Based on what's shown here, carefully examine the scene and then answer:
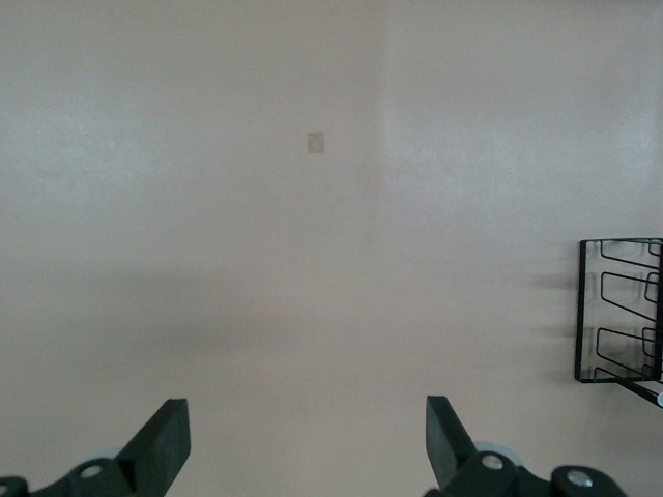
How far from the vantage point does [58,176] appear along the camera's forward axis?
0.59 metres

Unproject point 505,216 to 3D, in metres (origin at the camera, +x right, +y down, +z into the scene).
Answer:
(0.257, -0.055, 0.605)

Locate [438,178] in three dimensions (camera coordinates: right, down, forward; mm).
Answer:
(155, -111, 597)

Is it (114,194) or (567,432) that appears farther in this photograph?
(567,432)

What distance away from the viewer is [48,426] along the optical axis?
62.4 centimetres

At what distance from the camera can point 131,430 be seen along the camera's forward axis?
0.63 m

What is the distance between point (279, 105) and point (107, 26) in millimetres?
266

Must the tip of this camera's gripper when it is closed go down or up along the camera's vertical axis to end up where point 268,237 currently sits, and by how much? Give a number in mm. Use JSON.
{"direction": "up", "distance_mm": 85}

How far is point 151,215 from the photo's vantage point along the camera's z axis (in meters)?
0.59

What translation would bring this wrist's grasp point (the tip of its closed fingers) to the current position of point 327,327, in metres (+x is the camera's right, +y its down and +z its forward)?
(0.000, 0.052, 0.453)

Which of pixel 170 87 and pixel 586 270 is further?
pixel 586 270

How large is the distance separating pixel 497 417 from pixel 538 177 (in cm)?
38.1

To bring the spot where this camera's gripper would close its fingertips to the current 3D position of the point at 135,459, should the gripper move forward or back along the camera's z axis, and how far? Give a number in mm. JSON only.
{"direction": "back", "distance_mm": 51}

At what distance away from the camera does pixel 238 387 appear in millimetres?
624

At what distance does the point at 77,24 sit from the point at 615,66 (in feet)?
2.56

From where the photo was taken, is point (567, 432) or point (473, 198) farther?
point (567, 432)

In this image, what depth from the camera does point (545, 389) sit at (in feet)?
2.08

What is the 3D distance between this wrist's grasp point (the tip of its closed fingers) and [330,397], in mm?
492

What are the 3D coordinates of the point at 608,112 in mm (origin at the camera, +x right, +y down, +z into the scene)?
(407, -209, 592)

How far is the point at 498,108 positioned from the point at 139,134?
52.8cm

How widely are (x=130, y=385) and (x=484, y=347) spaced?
0.56 m

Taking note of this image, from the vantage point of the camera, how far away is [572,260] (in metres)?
0.61

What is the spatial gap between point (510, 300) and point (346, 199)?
297mm

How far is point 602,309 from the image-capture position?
62.1 centimetres

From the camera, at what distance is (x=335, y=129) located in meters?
0.59
